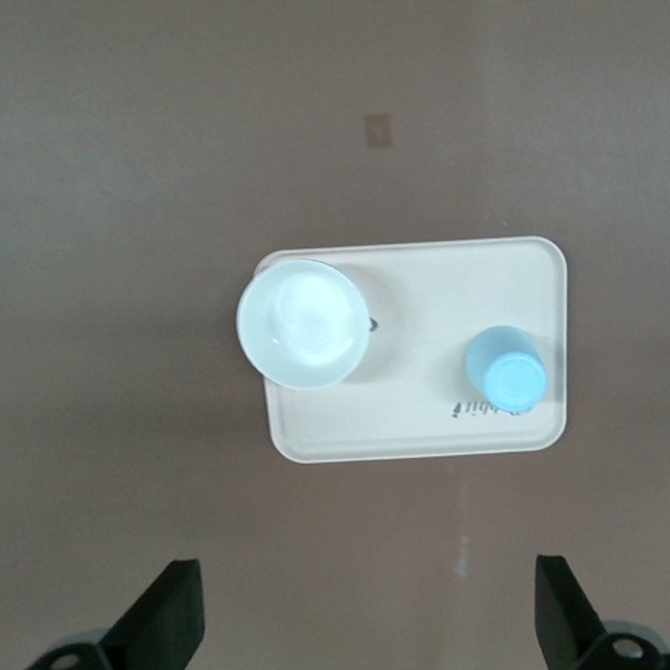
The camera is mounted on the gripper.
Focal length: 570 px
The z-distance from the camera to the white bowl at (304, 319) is 546 mm.
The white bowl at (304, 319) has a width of 120 mm.
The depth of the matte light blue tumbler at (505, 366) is 488 mm.
